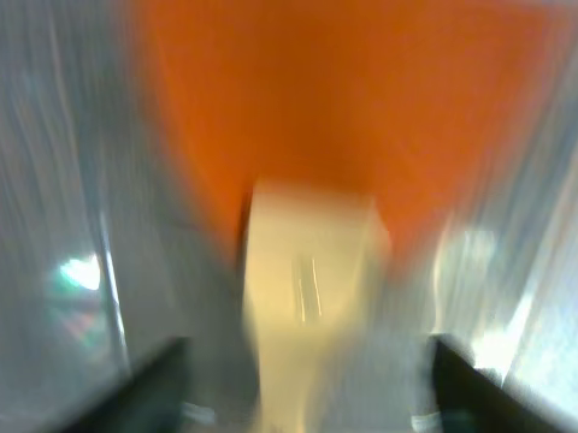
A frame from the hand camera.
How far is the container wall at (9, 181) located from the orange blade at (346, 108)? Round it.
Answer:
approximately 5 inches
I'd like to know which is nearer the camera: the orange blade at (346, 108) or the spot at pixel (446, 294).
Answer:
the orange blade at (346, 108)
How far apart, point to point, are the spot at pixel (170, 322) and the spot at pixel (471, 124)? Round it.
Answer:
approximately 5 inches
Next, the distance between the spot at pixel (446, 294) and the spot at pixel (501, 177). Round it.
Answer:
approximately 2 inches
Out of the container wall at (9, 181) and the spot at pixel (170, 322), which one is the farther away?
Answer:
the spot at pixel (170, 322)
